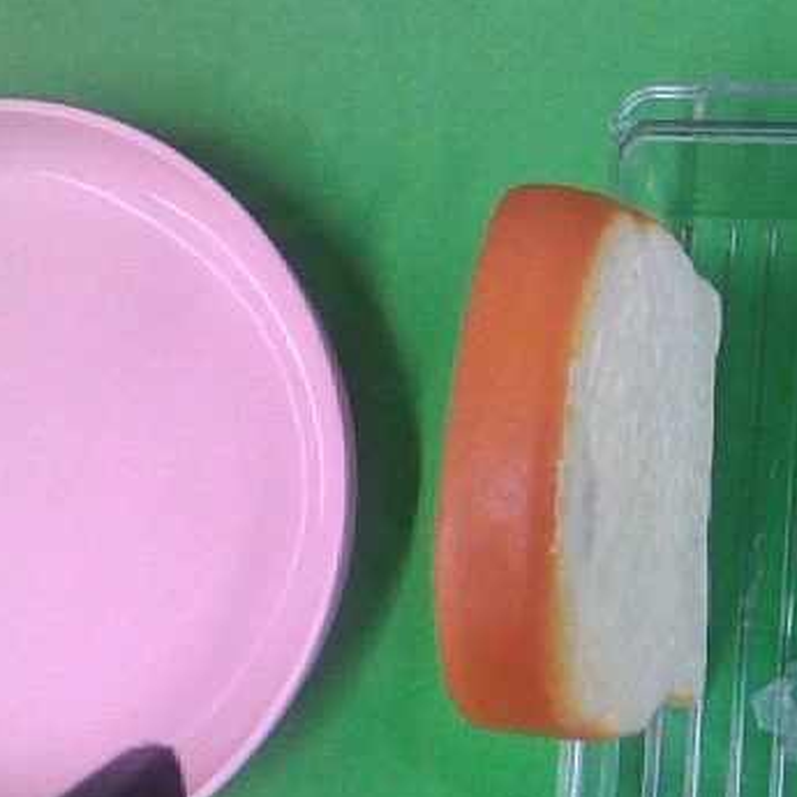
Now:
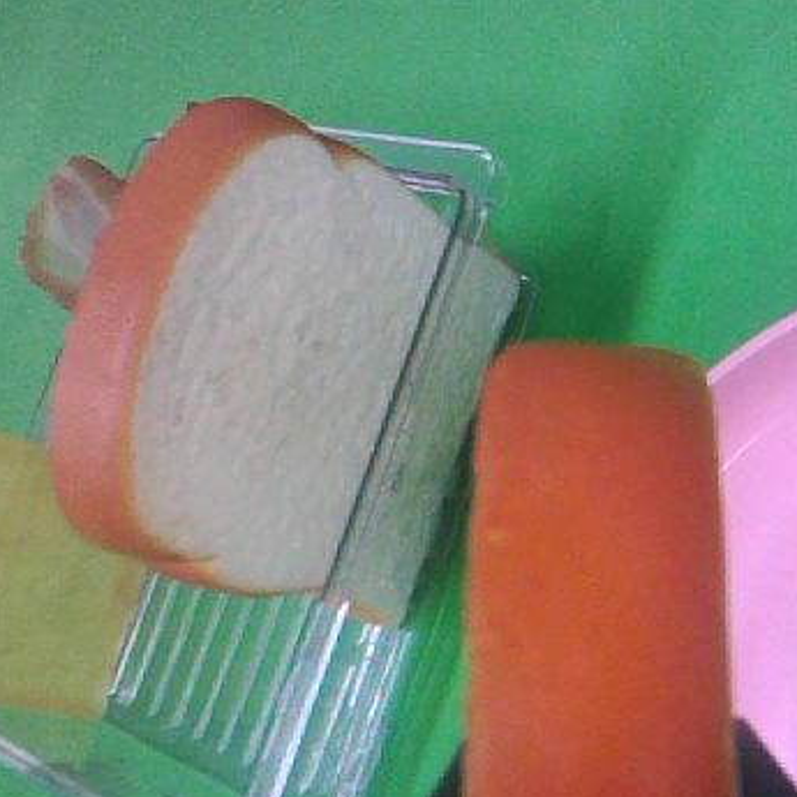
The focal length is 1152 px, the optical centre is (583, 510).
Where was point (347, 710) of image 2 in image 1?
out of view
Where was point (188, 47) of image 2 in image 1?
out of view
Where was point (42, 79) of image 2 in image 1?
out of view
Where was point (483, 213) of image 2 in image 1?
out of view
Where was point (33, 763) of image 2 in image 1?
out of view
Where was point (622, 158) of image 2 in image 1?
out of view
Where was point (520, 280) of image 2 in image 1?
out of view
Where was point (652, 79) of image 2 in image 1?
out of view
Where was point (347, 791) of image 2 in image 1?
out of view
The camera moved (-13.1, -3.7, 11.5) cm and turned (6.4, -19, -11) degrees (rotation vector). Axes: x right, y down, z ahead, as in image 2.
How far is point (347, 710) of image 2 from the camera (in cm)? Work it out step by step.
Same point in image 1: out of view, so can't triangulate
Depth by eye ≈ 32.7 cm
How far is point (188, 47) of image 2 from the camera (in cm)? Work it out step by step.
Same point in image 1: out of view, so can't triangulate
Depth by eye ≈ 43.1 cm
